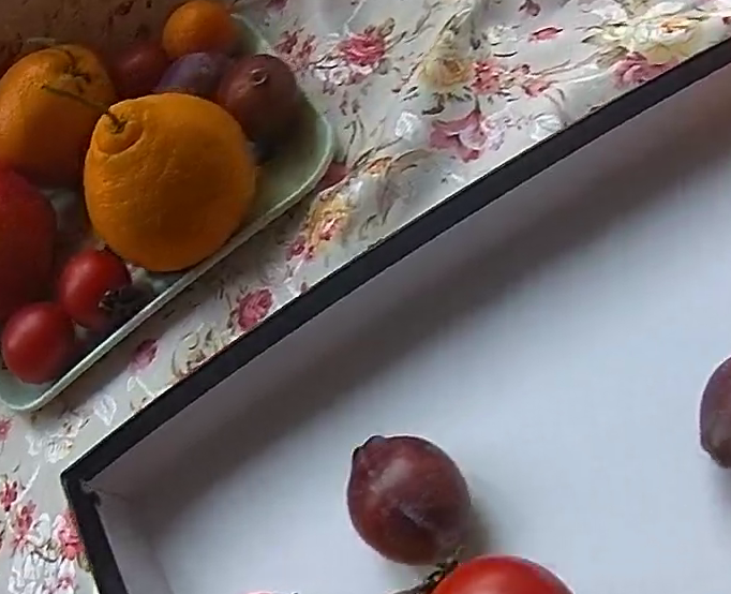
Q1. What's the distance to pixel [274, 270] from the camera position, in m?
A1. 0.307

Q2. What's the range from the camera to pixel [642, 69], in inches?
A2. 10.9

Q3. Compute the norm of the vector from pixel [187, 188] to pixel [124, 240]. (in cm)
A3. 3.2

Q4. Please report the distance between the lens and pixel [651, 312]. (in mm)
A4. 242

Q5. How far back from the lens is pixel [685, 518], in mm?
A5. 211

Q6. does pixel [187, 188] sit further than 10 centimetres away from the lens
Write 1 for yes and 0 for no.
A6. 1

